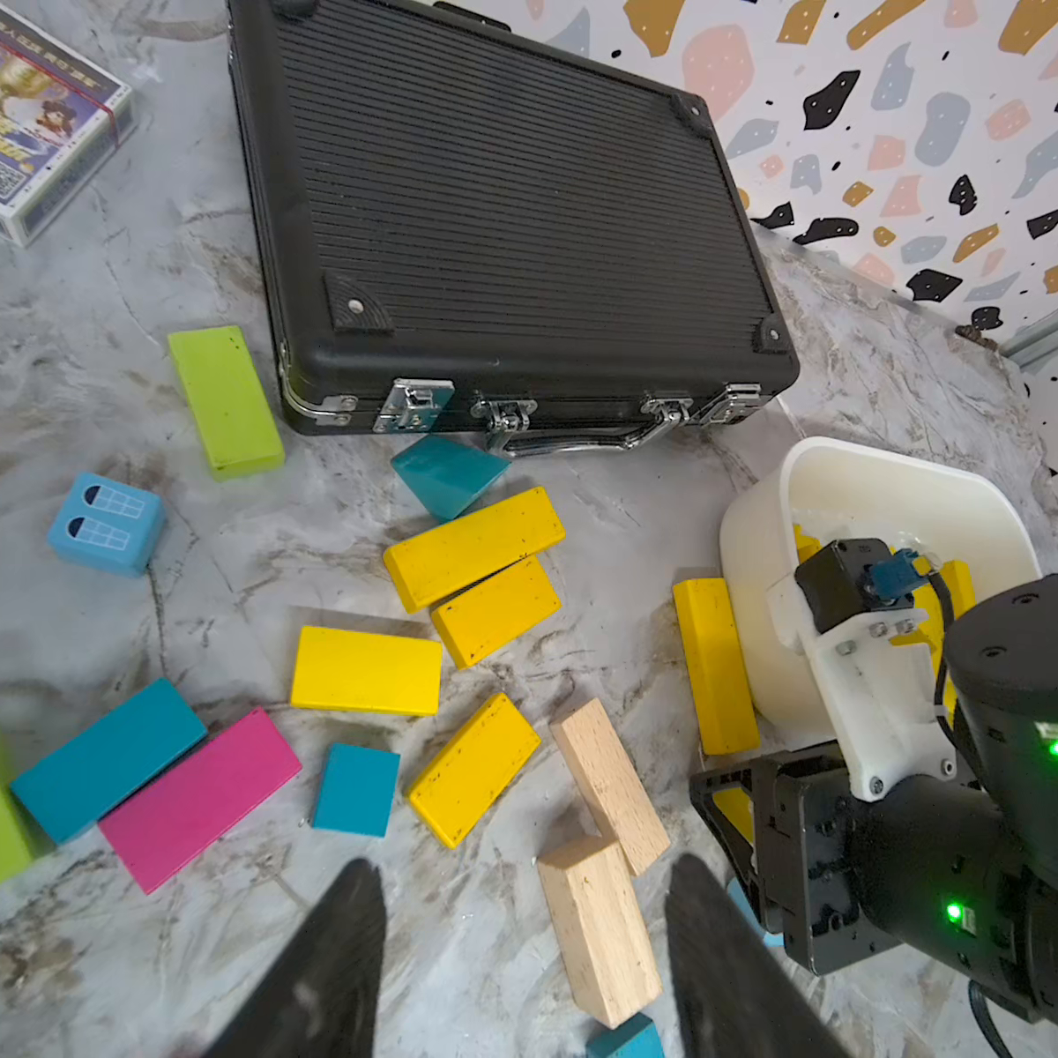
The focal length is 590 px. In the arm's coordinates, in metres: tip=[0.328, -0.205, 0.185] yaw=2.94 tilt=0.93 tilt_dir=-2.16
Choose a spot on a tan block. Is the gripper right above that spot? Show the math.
Tan block: pixel (598, 924)
Where the gripper would land: (342, 832)
Gap right in the picture ≈ 0.103 m
Gap up in the picture ≈ -0.034 m
Picture right, in the arm's axes = (cos(yaw), sin(yaw)) = (cos(2.94), sin(2.94)) = (-0.980, 0.200)
Picture up, in the arm's axes = (-sin(yaw), cos(yaw)) = (-0.200, -0.980)
Move = gap right * picture right + gap up * picture up = 0.103 * (-0.980, 0.200) + (-0.034) * (-0.200, -0.980) = (-0.094, 0.054) m
New position = tip + move = (0.328, -0.205) + (-0.094, 0.054) = (0.234, -0.151) m
Distance to move = sqrt((-0.094)^2 + 0.054^2) = 0.108 m
Lined up (within 0.02 m)? 0.108 >= 0.02, so no
